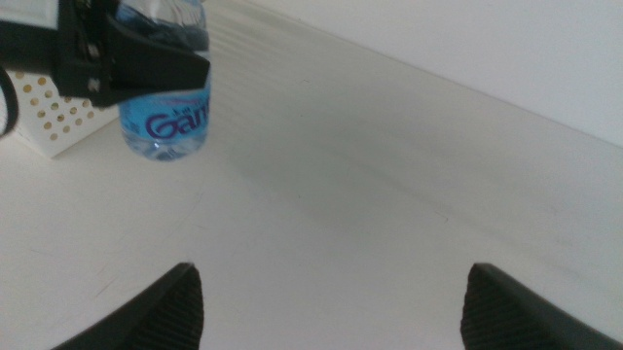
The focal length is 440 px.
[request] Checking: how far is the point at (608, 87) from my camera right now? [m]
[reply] 0.461 metres
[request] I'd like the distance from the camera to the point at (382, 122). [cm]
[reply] 52.3 centimetres
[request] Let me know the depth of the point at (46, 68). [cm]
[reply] 25.2 centimetres
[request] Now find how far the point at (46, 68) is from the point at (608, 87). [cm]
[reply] 50.7 centimetres
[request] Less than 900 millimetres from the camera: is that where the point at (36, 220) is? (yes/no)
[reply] yes
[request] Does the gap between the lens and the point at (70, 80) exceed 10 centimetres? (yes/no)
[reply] yes
